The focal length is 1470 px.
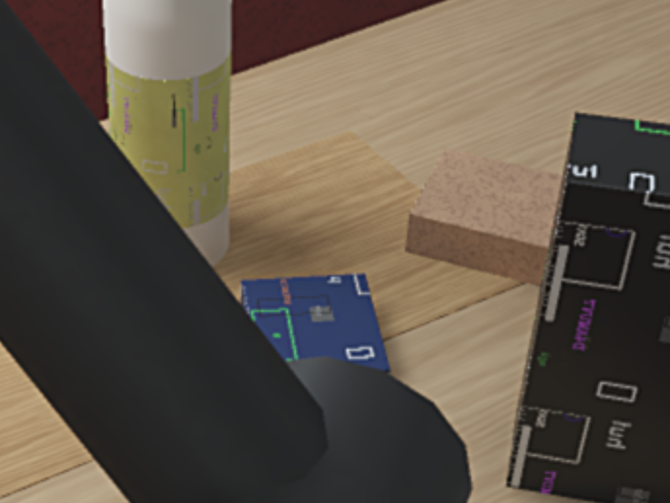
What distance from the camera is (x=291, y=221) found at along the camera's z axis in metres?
1.01

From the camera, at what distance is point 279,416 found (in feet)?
1.08

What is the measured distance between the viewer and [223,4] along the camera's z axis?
86.2 cm

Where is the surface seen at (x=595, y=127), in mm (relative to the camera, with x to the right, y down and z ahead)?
(125, -60, 739)

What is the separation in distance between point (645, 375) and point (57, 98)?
1.652 ft

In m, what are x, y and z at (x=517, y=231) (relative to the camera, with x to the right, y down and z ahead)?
(0.116, -0.013, 0.963)

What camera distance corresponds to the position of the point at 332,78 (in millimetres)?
1164

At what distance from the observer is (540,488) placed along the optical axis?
82.8cm

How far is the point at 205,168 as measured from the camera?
3.005ft

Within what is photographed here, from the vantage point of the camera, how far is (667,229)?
0.71 meters

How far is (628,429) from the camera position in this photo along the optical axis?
790 mm
